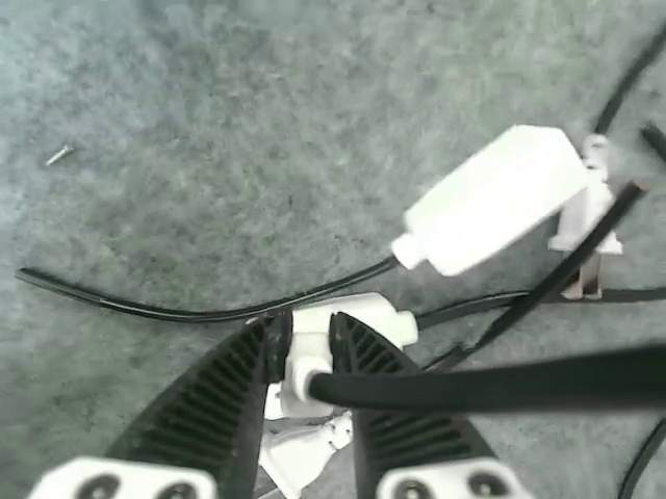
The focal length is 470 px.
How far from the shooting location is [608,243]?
153mm

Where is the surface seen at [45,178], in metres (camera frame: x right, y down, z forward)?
(-0.096, -0.023, 0.151)

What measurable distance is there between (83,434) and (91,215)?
79 millimetres

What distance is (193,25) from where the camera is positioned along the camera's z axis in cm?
14.5

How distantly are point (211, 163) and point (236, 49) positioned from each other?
1.43 inches

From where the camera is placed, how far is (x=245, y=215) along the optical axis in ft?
0.52

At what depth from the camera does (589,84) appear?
0.510 feet

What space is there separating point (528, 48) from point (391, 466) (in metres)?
0.14

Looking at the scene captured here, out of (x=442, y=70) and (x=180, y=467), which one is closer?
(x=180, y=467)

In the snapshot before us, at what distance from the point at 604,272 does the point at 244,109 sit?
0.448 ft

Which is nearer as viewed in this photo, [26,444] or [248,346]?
[248,346]

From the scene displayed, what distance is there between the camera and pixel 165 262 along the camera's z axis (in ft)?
0.52

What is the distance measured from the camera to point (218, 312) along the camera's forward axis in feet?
0.53

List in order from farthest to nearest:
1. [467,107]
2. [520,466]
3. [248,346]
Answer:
[520,466] → [467,107] → [248,346]

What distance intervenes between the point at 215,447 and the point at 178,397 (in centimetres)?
1.4

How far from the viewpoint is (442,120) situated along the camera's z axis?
6.10 inches

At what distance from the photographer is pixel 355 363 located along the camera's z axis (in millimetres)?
111

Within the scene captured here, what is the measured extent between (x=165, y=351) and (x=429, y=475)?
0.382ft

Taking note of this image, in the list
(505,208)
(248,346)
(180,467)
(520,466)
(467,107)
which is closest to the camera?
(180,467)

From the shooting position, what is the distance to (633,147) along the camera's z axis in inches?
6.30

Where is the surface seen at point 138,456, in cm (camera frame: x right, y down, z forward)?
(-3.3, 3.3, 7.6)

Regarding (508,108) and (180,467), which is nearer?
(180,467)

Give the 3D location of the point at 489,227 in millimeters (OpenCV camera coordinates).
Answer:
(42, -7, 134)
